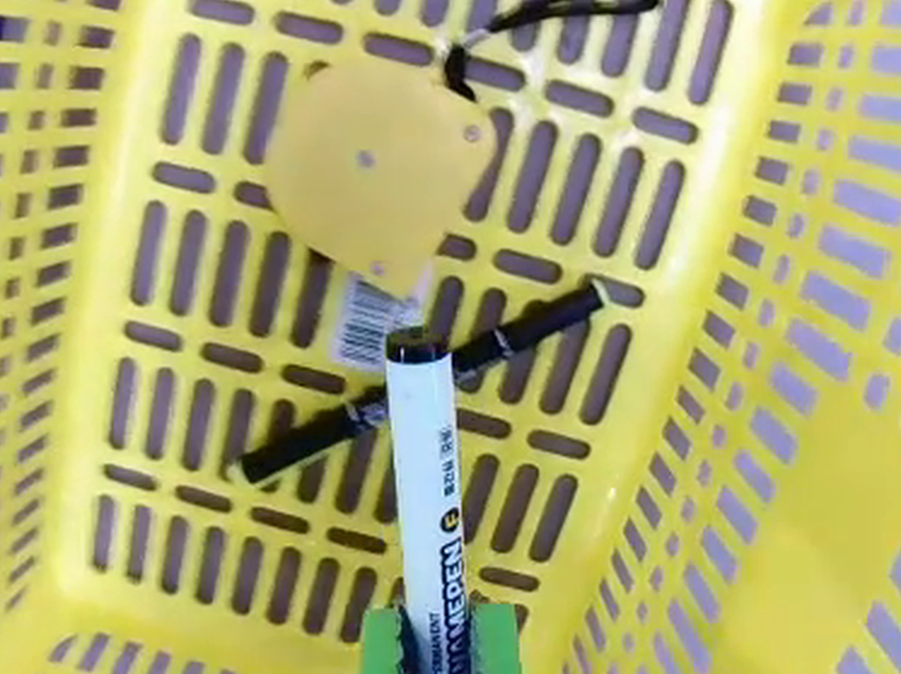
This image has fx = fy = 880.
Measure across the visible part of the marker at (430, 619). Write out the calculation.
Physical size ~ 1.0 cm
Edge pixels: (406, 621), (469, 617)
Size in the image = sqrt((469 - 406)**2 + (621 - 617)**2) = 63 px
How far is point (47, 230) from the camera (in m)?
0.24
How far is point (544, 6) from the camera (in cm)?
23.1
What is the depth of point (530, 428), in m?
0.28
